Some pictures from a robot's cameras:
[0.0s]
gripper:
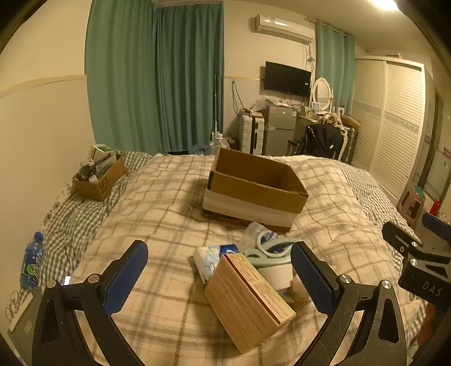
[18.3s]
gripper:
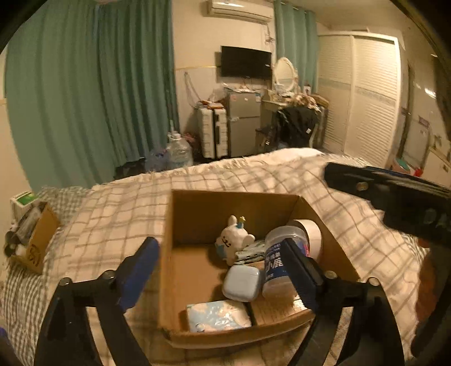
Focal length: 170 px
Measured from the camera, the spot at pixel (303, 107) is 1.226 m away.
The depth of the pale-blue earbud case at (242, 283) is 0.191 m.
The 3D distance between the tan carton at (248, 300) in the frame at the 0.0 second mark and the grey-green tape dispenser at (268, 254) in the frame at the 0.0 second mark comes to 0.096 m.
